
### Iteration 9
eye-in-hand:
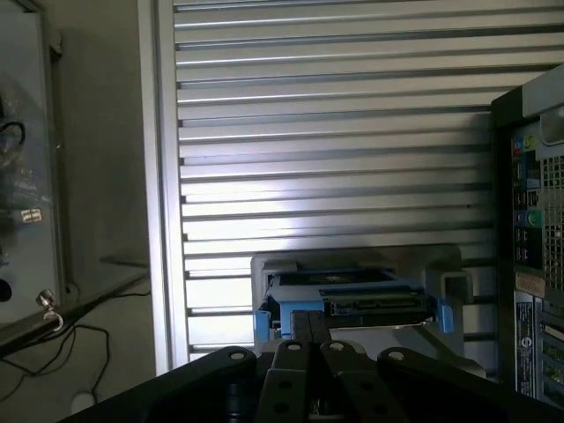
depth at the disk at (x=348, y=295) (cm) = 23

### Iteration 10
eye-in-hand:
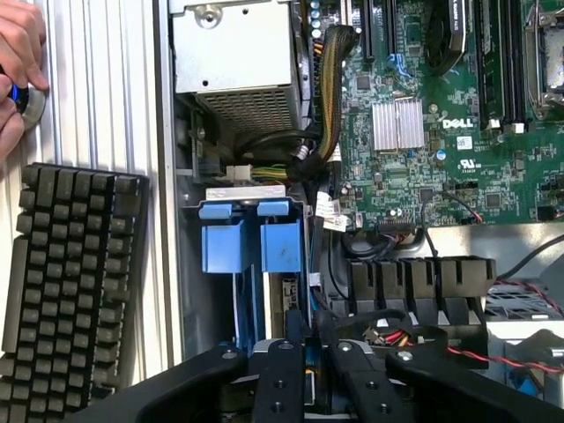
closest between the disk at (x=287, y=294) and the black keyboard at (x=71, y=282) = disk
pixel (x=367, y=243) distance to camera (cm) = 33
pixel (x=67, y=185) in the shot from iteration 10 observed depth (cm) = 34
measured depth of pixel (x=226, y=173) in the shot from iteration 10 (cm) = 24
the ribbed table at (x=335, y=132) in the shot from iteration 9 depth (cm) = 36
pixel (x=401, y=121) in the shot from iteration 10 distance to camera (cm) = 31
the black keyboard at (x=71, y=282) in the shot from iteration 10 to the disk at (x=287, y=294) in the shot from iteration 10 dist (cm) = 25
